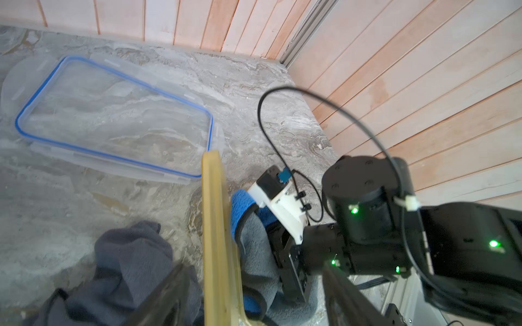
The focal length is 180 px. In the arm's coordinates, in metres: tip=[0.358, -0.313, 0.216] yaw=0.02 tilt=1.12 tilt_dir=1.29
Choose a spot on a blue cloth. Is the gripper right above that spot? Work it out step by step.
Blue cloth: pixel (243, 203)
Where the gripper would land: (179, 282)
Error right in the picture ≈ 0.036 m
Error up in the picture ≈ 0.074 m
Picture right, in the arm's axes = (cos(yaw), sin(yaw)) = (cos(0.02), sin(0.02)) = (1.000, 0.020)
Picture up, in the arm's axes = (-sin(yaw), cos(yaw)) = (-0.020, 1.000)
Move = error right × picture right + error up × picture up = 0.036 × (1.000, 0.020) + 0.074 × (-0.020, 1.000) = (0.035, 0.075) m
Target = tip + move = (0.358, -0.313) + (0.035, 0.075) = (0.393, -0.238) m
Length of the move = √(0.035² + 0.075²) = 0.083 m
Lined up (within 0.02 m)? 0.083 ≥ 0.02, so no
